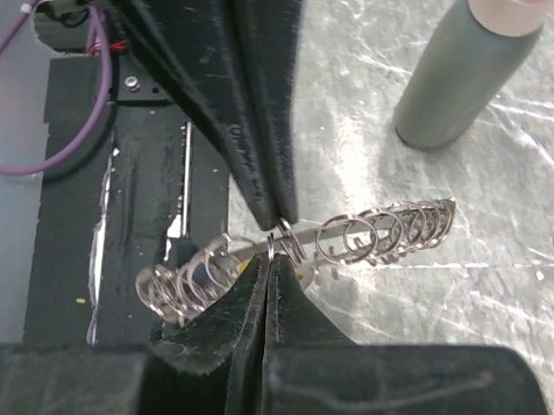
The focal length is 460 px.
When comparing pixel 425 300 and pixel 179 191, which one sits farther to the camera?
pixel 179 191

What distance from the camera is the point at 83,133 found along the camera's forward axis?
15.28 inches

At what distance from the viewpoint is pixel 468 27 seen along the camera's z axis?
0.273 metres

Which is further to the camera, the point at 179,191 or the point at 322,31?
the point at 322,31

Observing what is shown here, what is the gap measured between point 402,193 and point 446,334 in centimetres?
11.9

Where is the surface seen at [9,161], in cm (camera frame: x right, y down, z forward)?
(-22.9, -4.0, 39.4)

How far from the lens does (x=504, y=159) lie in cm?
39.5

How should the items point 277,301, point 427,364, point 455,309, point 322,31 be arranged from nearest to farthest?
point 427,364 < point 277,301 < point 455,309 < point 322,31

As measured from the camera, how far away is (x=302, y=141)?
40.2 cm

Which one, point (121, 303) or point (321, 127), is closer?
point (121, 303)

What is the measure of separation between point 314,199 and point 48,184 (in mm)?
225

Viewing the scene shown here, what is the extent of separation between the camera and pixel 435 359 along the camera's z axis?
3.3 centimetres

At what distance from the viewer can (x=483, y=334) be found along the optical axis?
1.160 feet

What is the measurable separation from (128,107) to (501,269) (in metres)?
0.347

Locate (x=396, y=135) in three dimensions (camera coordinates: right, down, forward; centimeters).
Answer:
(10.6, -6.4, 40.3)

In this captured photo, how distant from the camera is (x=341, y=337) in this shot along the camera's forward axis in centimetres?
8.1

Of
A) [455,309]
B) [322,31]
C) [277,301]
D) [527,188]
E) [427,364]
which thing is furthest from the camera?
[322,31]

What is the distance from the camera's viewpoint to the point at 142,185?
389mm

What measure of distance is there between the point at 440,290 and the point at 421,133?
0.419 feet

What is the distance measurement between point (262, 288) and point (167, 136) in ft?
1.045

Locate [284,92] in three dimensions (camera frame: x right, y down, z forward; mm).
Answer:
(2, -30, 117)

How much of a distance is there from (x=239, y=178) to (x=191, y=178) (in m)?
0.265

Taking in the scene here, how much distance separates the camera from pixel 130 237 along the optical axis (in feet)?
1.231
